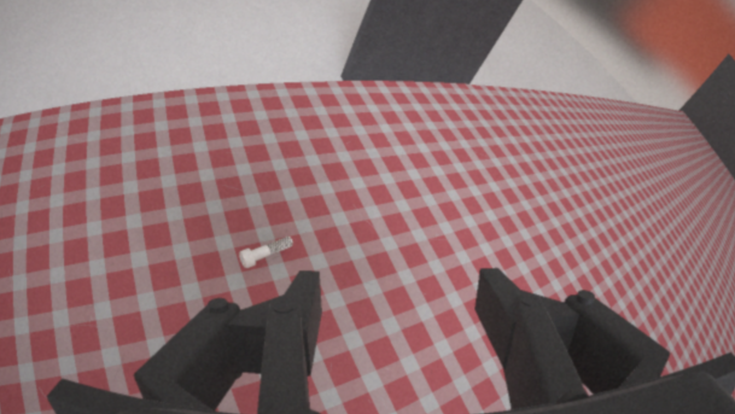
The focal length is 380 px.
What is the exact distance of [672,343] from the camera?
0.229 m

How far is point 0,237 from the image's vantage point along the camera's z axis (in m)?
0.118

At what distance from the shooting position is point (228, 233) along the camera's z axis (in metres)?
0.167

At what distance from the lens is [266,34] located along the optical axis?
1.612 m

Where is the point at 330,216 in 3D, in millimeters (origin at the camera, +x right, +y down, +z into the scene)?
(-19, 5, 192)

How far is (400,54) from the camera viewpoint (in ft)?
5.123

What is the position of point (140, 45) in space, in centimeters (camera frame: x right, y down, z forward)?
(-94.5, -67.1, 130.4)

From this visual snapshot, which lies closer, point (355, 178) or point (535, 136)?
point (355, 178)

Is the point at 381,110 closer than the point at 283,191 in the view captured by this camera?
No

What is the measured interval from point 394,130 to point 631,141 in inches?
15.28

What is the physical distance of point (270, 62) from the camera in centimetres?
149.5

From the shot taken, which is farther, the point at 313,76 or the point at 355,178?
the point at 313,76

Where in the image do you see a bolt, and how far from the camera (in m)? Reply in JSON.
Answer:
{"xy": [263, 251], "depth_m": 0.161}

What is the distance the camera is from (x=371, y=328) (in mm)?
164

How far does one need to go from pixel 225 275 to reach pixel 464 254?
4.98 inches

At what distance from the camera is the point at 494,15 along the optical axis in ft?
5.103

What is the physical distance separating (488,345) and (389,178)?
0.109 m

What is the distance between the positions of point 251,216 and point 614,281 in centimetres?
25.5
